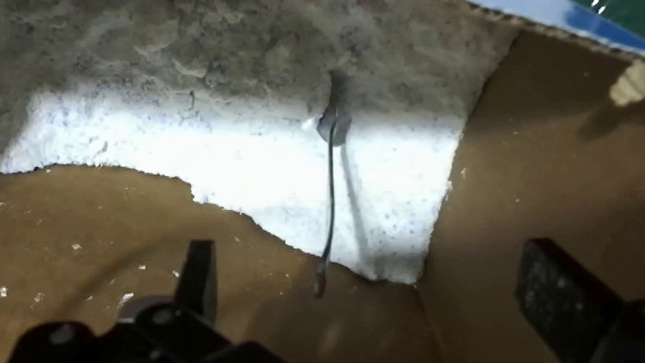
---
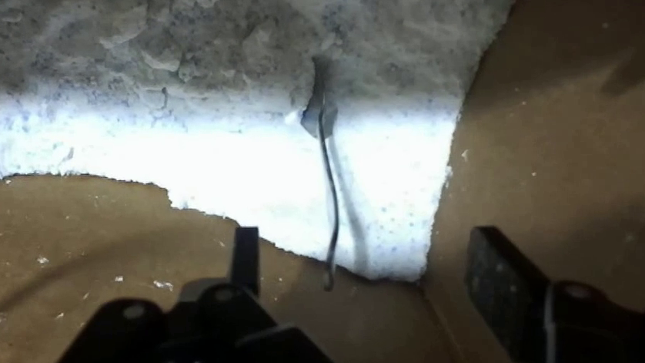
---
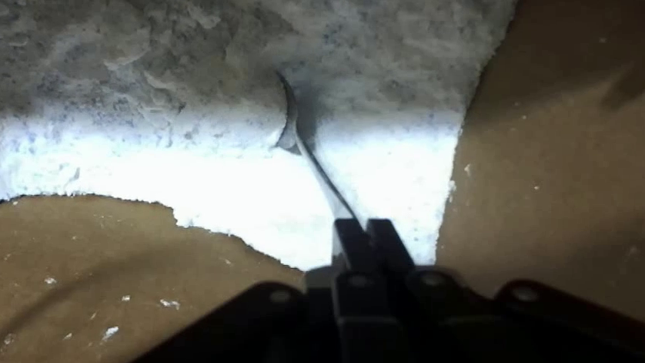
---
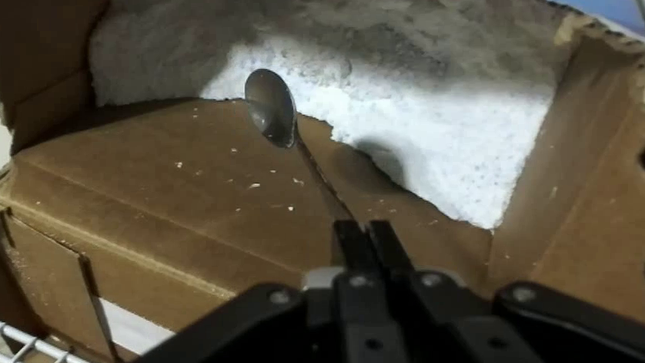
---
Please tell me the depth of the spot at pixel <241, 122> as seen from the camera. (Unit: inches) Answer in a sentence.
The depth at the spot at pixel <241, 122> is 16.0 inches.
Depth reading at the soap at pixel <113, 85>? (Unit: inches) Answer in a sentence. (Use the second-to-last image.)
The soap at pixel <113, 85> appears at a camera distance of 10.7 inches.
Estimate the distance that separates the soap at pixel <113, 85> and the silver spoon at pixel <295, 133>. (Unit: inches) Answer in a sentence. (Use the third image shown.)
Measured in 3D, the distance from the soap at pixel <113, 85> to the silver spoon at pixel <295, 133> is 3.7 inches.
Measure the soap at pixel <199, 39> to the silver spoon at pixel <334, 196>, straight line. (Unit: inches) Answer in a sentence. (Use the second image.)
In the real scene, the soap at pixel <199, 39> and the silver spoon at pixel <334, 196> are separated by 3.9 inches, point to point.
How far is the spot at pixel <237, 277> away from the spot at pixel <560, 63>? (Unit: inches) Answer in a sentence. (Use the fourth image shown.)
The estimated distance from the spot at pixel <560, 63> to the spot at pixel <237, 277> is 8.0 inches.
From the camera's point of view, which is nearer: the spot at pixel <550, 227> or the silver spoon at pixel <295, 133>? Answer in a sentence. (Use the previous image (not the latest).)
Checking the spot at pixel <550, 227> against the silver spoon at pixel <295, 133>, the one with less depth is the spot at pixel <550, 227>.
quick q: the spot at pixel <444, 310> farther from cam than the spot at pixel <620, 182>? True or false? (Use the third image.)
false
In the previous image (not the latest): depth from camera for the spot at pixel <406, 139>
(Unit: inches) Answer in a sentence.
The estimated depth of the spot at pixel <406, 139> from the camera is 10.7 inches.
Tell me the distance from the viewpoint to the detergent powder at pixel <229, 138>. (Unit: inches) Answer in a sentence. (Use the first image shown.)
The camera is separated from the detergent powder at pixel <229, 138> by 12.4 inches.
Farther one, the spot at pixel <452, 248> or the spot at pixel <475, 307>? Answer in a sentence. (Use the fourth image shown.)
Of the spot at pixel <452, 248> and the spot at pixel <475, 307>, the one with the larger depth is the spot at pixel <452, 248>.
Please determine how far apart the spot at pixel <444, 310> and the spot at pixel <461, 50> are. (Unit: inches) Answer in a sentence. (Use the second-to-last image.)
The direct distance between the spot at pixel <444, 310> and the spot at pixel <461, 50> works out to 6.0 inches.
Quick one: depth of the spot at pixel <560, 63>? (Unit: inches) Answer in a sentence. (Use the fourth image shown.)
Measured from the camera, the spot at pixel <560, 63> is 12.2 inches away.
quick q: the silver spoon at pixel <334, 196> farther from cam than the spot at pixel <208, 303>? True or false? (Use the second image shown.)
true
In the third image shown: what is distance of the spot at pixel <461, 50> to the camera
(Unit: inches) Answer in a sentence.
Looking through the camera, the spot at pixel <461, 50> is about 9.6 inches away.
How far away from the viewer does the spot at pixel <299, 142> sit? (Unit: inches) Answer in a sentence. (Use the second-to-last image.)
Along the camera's viewing axis, the spot at pixel <299, 142> is 11.3 inches out.
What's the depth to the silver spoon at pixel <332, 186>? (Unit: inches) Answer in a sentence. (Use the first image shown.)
The image puts the silver spoon at pixel <332, 186> at a depth of 12.0 inches.
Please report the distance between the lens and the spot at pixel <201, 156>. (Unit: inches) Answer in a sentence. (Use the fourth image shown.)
The camera is separated from the spot at pixel <201, 156> by 14.3 inches.
